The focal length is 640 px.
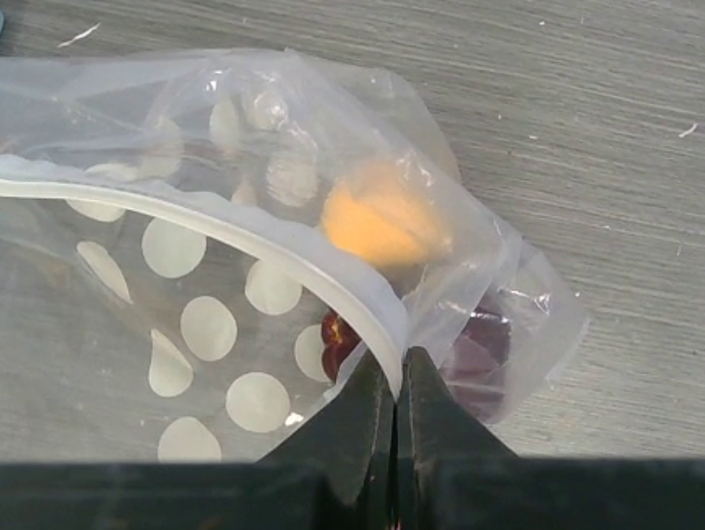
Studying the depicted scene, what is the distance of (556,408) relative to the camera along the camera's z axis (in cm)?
34.5

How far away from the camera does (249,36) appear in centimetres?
36.0

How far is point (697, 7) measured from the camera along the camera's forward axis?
346 mm

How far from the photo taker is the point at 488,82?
352mm

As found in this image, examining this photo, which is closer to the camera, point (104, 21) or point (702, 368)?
point (702, 368)

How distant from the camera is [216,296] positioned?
34.7 centimetres

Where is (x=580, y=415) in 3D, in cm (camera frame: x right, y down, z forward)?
(12.7, 8.4, 34.4)

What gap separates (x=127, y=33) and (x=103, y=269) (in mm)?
130

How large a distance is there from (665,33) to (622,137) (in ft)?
0.21

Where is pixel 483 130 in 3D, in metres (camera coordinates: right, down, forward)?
(0.073, -0.074, 0.351)

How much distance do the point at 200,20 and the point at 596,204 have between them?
0.794 ft

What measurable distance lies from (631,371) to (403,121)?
0.19 meters

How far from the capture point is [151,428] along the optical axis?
1.165 feet

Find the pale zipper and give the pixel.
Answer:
(187, 210)

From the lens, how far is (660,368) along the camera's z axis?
0.34m

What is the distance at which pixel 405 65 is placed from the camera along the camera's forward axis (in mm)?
355
